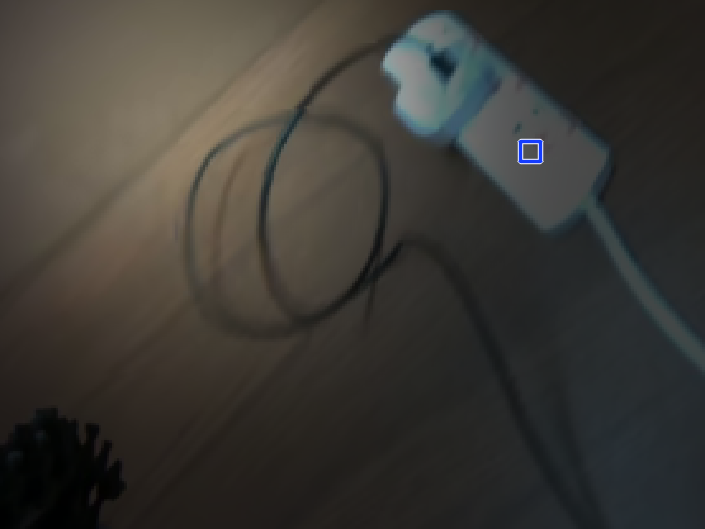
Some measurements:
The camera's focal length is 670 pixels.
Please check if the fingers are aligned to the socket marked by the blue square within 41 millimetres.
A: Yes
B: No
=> B: No
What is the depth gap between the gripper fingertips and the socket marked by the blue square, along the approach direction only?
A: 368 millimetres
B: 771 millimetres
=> A: 368 millimetres
